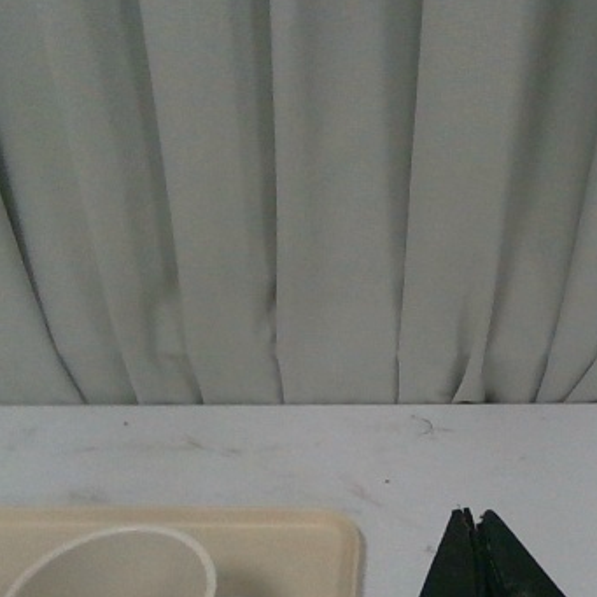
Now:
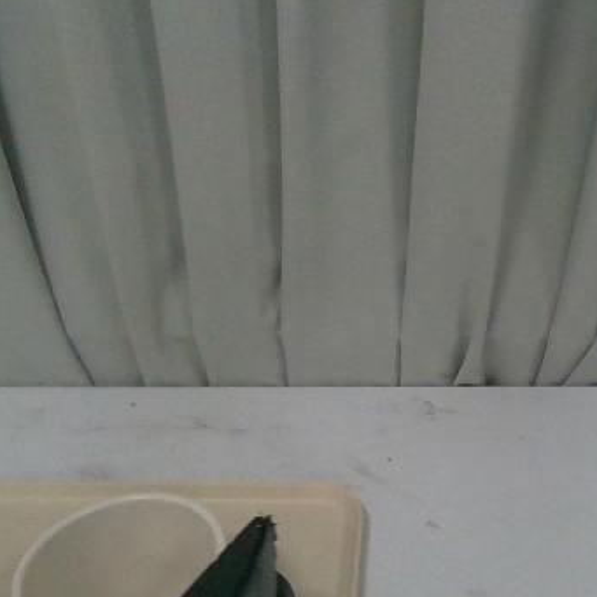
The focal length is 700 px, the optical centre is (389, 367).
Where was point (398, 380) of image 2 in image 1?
[396, 398]
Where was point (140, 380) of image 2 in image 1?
[133, 399]
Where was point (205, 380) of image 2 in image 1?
[199, 399]
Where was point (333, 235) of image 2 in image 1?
[329, 251]
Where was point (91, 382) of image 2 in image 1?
[83, 401]
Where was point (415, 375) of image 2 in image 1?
[414, 393]
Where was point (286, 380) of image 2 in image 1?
[281, 399]
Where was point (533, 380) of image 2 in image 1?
[533, 398]
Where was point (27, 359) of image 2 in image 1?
[16, 377]
